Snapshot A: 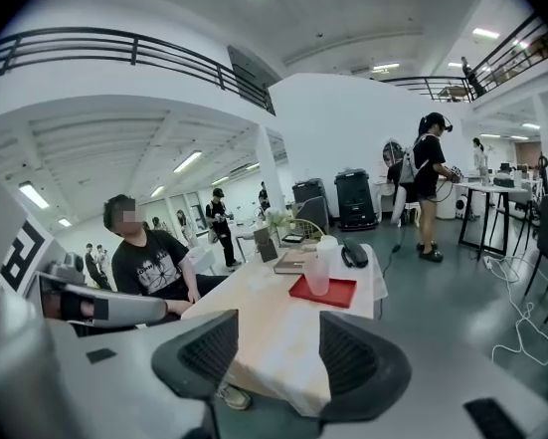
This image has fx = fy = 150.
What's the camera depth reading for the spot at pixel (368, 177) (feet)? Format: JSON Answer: {"answer_ft": 7.6}
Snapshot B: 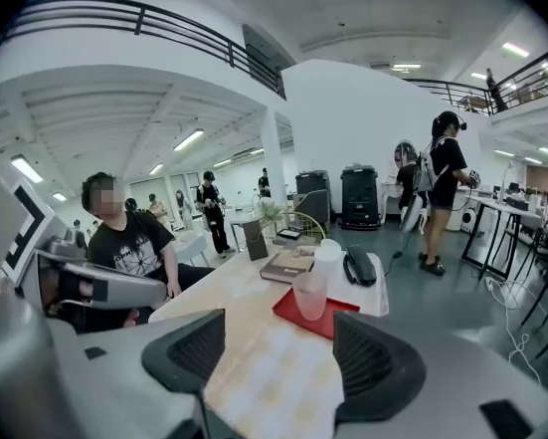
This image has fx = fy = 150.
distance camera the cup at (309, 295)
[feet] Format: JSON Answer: {"answer_ft": 0.9}
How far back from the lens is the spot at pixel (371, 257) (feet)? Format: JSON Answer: {"answer_ft": 1.6}
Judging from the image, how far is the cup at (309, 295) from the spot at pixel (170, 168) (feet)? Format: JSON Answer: {"answer_ft": 19.0}
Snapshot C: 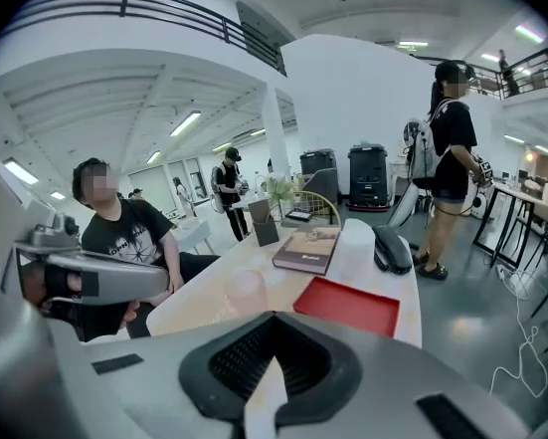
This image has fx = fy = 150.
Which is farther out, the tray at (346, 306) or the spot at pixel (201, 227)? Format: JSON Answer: {"answer": "spot at pixel (201, 227)"}
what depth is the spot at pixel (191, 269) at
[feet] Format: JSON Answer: {"answer_ft": 2.3}
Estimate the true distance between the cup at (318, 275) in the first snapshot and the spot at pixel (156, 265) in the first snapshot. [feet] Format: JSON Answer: {"answer_ft": 3.0}
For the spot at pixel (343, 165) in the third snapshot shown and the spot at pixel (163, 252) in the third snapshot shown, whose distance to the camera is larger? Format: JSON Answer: {"answer": "spot at pixel (343, 165) in the third snapshot shown"}
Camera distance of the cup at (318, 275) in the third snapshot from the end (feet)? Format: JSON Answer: {"answer_ft": 1.3}
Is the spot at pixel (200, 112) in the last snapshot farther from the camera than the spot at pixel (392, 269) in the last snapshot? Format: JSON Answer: {"answer": true}
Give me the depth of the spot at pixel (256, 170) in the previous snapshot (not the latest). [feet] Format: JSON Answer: {"answer_ft": 16.6}
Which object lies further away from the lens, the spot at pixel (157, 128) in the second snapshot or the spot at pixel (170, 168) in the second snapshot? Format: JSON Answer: {"answer": "spot at pixel (170, 168) in the second snapshot"}
